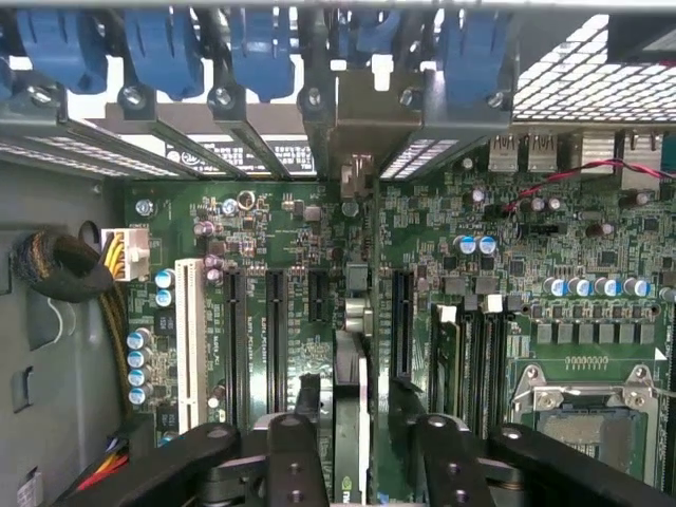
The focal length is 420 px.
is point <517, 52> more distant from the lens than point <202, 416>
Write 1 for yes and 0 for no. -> 0
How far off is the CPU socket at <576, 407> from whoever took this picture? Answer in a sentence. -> I'd say 208 millimetres.
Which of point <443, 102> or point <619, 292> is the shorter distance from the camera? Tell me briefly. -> point <443, 102>
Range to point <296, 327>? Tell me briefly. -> Approximately 206 millimetres.
